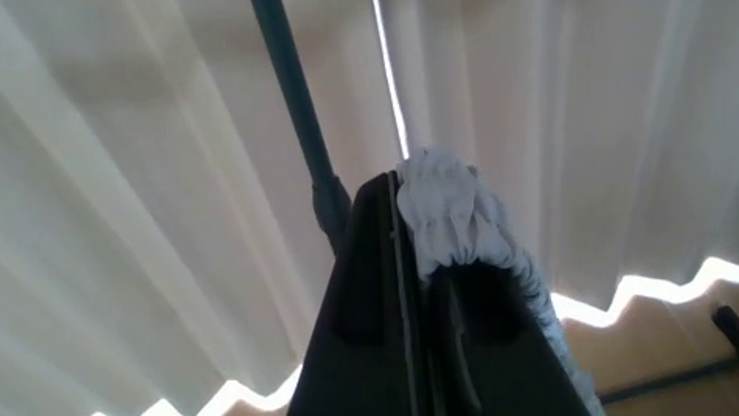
In this picture, how far from the camera is pixel <236, 283> (mm)? A rough figure will do. Approx. 906 millimetres
In this picture, how far from the camera is pixel <643, 27> (mm)? A rough figure will do. Approx. 681 millimetres
Can you tell me which is farther away, pixel <620, 325> or pixel <238, 154>? Pixel <620, 325>
What is the distance between the camera and pixel <11, 185> (mm)? A rough figure will do. Approx. 687 millimetres
Say the depth of pixel <191, 407>. In mm, please. A rough figure will do. Approx. 1169 millimetres
Tell me the distance between the camera and pixel <174, 10>. In mm, please. A rough figure will do. Approx. 562 millimetres
Find the real distance, not the image one, between pixel <236, 283> and pixel <238, 154>. In mm, please. A rough figure will do. Approx. 297 millimetres
